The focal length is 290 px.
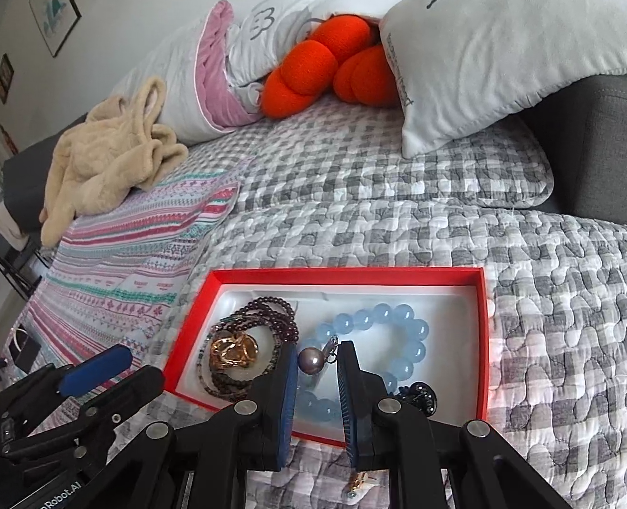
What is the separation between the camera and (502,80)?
20.8 centimetres

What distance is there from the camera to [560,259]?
169 mm

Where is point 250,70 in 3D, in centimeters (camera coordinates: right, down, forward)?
(-17.5, -51.8, 68.4)

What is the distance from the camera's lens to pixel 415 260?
0.726 ft

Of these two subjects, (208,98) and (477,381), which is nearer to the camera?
(477,381)

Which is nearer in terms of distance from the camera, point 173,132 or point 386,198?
point 386,198

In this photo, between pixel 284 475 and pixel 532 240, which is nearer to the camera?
pixel 284 475

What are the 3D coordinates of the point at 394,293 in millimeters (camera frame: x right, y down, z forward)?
(45, 21, 157)

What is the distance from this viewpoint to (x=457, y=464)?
54 millimetres

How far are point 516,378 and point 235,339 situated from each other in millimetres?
176

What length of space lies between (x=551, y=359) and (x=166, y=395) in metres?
0.30

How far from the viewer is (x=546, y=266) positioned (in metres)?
0.17

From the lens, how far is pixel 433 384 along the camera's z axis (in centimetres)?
12.0

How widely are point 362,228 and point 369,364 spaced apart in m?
0.15

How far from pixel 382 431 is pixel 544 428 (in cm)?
12.9

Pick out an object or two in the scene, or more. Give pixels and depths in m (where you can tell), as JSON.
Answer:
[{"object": "red box", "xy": [487, 336], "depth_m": 0.107}, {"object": "blue bracelet", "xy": [375, 319]}, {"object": "pearl pendant", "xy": [307, 360], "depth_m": 0.119}]

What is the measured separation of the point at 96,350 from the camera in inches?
14.35

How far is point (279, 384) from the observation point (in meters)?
0.09
